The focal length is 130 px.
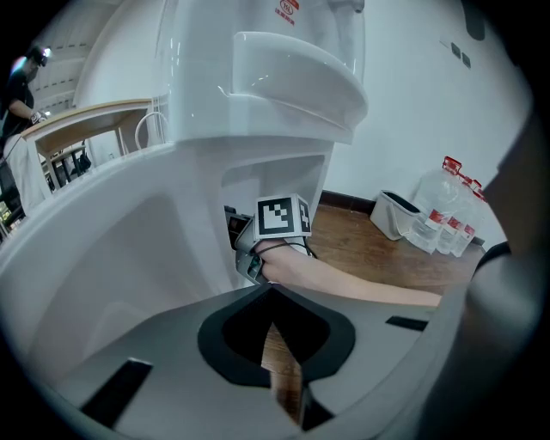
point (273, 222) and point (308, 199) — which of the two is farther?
point (308, 199)

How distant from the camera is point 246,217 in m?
0.221

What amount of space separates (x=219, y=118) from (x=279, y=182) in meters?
0.326

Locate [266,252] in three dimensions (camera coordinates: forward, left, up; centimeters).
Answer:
(20.6, 0.9, -5.5)

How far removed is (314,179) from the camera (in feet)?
0.947

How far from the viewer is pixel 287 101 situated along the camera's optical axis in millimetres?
65

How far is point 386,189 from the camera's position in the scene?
2.065ft

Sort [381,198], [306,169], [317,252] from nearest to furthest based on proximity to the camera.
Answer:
[306,169]
[317,252]
[381,198]

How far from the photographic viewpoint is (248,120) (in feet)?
0.190

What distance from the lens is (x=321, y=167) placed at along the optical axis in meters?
0.262

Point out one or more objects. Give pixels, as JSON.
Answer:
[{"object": "white bin", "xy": [397, 216]}]

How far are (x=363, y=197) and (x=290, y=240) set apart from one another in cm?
74.2

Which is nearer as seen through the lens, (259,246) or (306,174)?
(259,246)

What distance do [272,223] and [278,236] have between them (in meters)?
0.021

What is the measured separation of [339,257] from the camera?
0.481 meters

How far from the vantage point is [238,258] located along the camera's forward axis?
22.9 centimetres

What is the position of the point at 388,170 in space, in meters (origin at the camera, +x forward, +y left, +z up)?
(0.569, -0.660, 0.273)

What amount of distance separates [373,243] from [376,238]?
6.0 cm
